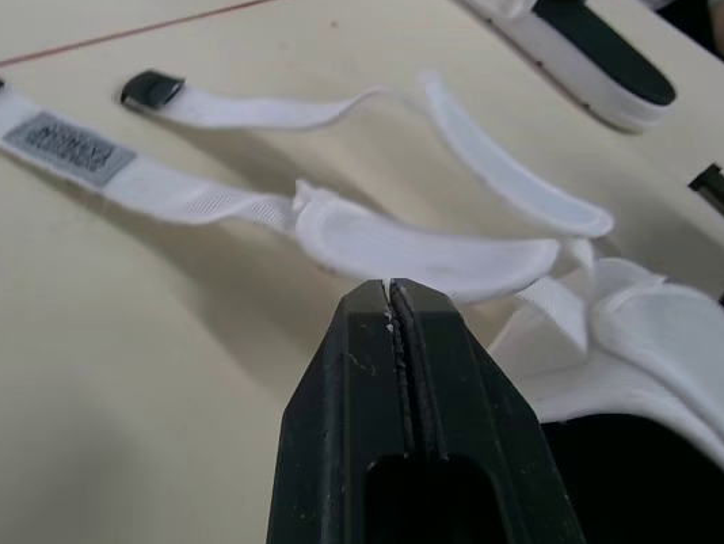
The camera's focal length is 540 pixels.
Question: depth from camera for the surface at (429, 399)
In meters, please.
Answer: 0.063 meters

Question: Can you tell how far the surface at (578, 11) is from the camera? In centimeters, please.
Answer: 37.7 centimeters

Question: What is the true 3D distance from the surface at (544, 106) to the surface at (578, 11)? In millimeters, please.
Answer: 87 millimeters

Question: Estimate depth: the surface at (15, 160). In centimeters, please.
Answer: 16.6 centimeters

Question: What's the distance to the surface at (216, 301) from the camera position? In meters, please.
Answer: 0.164 meters

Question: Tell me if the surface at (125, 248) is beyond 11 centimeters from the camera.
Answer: yes

